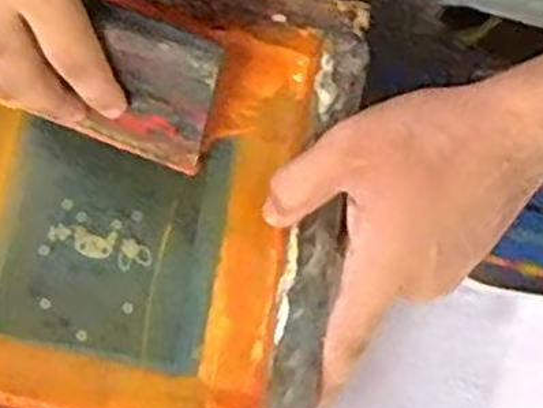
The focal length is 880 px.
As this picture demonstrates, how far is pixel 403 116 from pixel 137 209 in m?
0.147

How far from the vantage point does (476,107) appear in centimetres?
38.7

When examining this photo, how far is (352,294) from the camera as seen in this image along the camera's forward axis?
399 mm

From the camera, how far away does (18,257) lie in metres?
0.443

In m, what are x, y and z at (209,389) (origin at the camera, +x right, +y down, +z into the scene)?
(-0.031, 0.090, 0.437)

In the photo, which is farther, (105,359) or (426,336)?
(426,336)

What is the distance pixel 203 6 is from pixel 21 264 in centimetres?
15.9

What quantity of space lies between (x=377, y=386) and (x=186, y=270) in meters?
0.122

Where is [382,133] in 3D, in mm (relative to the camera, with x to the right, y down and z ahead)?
(49, -32, 393)

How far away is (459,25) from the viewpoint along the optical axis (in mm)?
495

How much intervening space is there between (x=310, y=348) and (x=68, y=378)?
0.398ft

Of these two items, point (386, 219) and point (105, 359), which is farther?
point (105, 359)

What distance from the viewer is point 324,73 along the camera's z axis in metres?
0.428

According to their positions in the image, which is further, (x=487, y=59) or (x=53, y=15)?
(x=487, y=59)

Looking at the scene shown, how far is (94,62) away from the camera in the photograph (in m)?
0.360

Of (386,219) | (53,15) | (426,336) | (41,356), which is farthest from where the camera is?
(426,336)

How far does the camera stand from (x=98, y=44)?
1.168 ft

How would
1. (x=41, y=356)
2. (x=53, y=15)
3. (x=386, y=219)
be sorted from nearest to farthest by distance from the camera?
(x=53, y=15) < (x=386, y=219) < (x=41, y=356)

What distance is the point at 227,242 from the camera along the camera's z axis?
0.450 m

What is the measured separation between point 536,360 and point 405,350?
0.070m

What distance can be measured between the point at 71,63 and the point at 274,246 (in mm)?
147

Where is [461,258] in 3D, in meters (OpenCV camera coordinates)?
(0.084, 0.024, 0.405)

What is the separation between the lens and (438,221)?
0.389m
